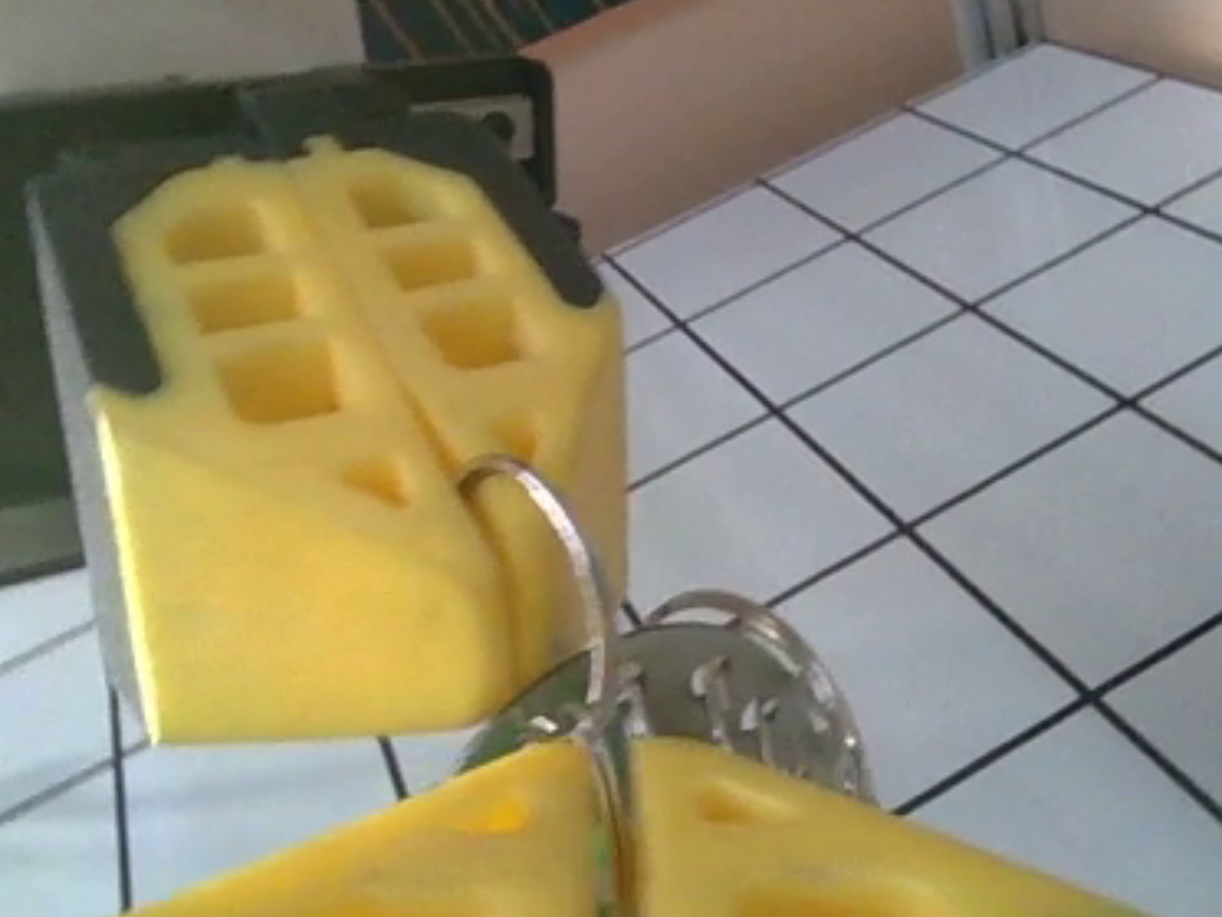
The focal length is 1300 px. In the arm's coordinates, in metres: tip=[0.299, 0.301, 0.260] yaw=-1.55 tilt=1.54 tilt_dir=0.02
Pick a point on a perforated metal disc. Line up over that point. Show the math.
Perforated metal disc: at (717, 685)
Spot straight below the gripper: below the picture
Offset right in the picture ≈ 0.007 m
Offset up in the picture ≈ 0.018 m
Picture right, in the arm's axes = (cos(yaw), sin(yaw)) = (cos(-1.55), sin(-1.55)) = (0.021, -1.000)
Picture up, in the arm's axes = (-sin(yaw), cos(yaw)) = (1.000, 0.021)
Move = offset right × picture right + offset up × picture up = 0.007 × (0.021, -1.000) + 0.018 × (1.000, 0.021) = (0.018, -0.007) m
Goal = tip + move = (0.299, 0.301) + (0.018, -0.007) = (0.317, 0.294) m
Distance to move = √(0.018² + (-0.007)²) = 0.019 m
Lined up already (within 0.02 m)? 0.019 < 0.02, so yes
